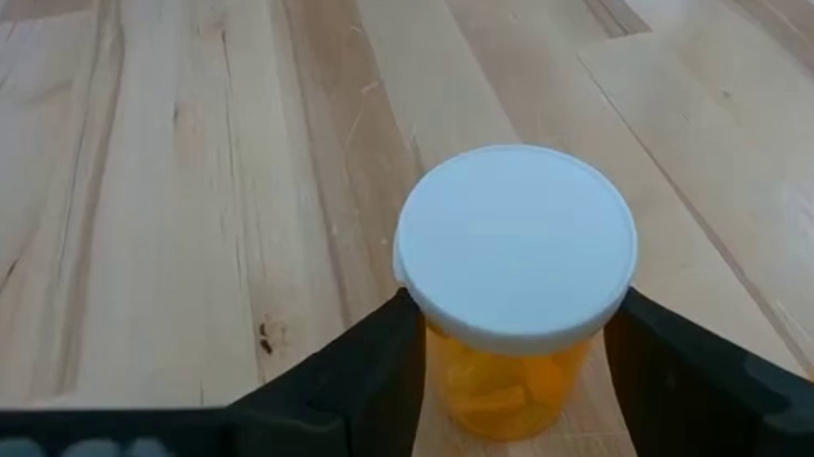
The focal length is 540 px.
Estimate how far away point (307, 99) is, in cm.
22.3
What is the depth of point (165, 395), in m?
0.15
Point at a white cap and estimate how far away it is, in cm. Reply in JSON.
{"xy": [514, 256], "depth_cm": 9.5}
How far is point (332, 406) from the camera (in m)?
0.06
